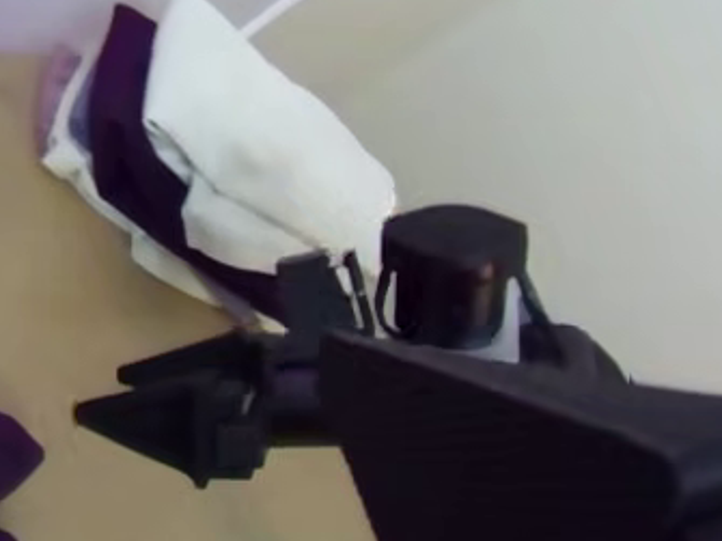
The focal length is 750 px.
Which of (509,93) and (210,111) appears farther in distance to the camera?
(509,93)

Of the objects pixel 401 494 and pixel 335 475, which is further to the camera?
pixel 335 475

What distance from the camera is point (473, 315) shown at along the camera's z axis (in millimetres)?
343

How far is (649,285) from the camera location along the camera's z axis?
1.849 meters

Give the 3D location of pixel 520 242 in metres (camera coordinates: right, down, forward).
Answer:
(0.077, -0.011, 0.351)

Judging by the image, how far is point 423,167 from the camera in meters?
1.955

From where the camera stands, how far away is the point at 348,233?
2.203ft

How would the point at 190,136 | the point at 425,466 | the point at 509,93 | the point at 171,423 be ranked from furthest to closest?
the point at 509,93
the point at 190,136
the point at 171,423
the point at 425,466

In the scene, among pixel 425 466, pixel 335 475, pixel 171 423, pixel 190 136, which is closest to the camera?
pixel 425 466

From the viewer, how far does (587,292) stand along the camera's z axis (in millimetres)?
1897

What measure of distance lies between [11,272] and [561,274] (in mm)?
1612

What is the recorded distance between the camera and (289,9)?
1090 millimetres

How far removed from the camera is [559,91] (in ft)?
5.958

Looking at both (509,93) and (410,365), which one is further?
(509,93)

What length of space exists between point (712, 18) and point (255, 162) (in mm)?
1541

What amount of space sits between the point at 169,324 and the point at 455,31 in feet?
4.753

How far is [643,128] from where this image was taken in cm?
177.1

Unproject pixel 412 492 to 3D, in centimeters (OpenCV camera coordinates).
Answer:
(0.8, 2.8, 9.2)

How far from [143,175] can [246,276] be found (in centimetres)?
13.3

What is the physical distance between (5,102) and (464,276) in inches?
16.89

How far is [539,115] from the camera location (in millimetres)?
1838

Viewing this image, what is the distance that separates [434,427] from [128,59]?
0.554 metres

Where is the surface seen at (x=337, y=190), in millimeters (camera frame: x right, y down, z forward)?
(-21, -71, 670)
